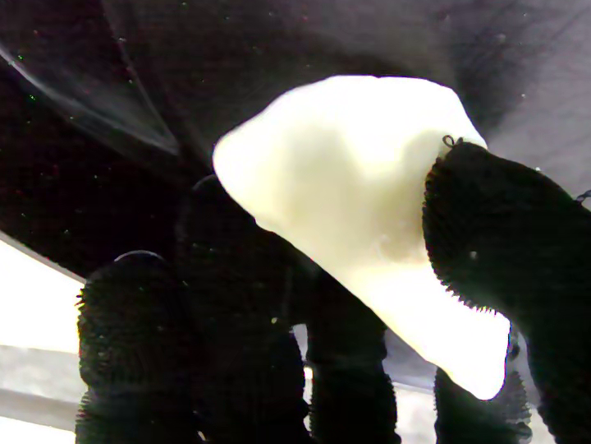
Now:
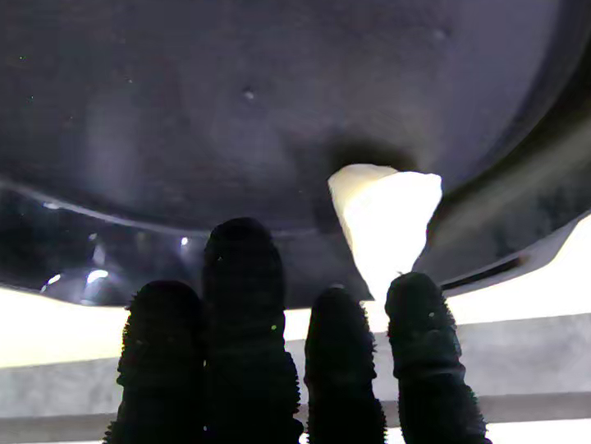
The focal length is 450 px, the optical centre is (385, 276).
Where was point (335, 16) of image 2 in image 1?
out of view
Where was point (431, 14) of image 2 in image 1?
out of view
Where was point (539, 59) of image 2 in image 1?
out of view
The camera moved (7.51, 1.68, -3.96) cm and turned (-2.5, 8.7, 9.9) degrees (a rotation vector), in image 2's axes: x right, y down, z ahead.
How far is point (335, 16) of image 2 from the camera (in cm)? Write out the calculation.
In image 1: out of view, so can't triangulate
Depth: about 10.5 cm
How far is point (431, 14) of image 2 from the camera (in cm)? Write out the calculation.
In image 1: out of view, so can't triangulate
Depth: about 10.7 cm
